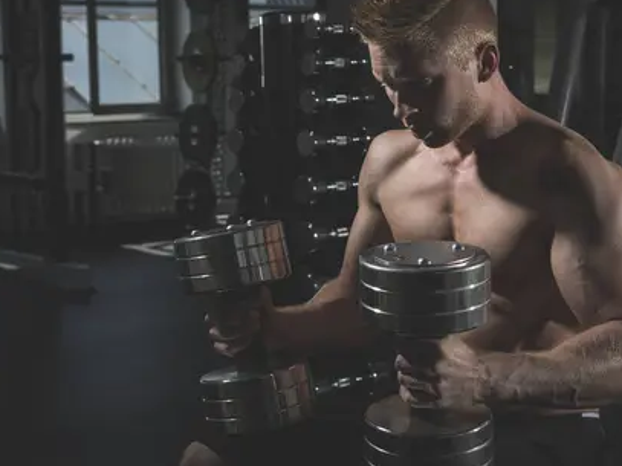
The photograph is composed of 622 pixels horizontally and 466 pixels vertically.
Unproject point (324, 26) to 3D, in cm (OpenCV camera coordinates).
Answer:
(3, -40, 216)

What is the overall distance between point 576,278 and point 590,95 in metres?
1.29

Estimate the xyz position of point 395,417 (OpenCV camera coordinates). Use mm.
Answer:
(73, 161, 970)

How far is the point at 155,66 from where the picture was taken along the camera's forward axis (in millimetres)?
6714

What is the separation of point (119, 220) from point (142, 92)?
0.90 metres

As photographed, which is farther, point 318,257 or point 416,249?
point 318,257

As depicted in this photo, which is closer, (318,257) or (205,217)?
(318,257)

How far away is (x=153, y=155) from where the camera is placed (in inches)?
248

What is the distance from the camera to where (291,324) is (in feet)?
3.95

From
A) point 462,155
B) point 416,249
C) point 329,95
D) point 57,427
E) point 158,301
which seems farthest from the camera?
point 158,301

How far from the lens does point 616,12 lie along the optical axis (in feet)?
7.07

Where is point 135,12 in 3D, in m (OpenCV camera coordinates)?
(-1.05, -1.31, 6.62)

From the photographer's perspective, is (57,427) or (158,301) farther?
(158,301)

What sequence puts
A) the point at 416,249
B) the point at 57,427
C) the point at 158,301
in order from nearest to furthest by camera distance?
the point at 416,249, the point at 57,427, the point at 158,301

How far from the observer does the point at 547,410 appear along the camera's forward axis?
1108mm

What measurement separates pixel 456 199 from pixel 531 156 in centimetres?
10

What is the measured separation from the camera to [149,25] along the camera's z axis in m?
6.72

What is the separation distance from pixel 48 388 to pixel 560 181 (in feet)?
7.82

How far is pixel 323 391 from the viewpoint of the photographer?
1.26m

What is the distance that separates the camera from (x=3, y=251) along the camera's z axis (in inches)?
207

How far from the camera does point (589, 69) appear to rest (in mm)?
2082

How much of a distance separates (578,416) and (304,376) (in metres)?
0.28

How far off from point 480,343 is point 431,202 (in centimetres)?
15
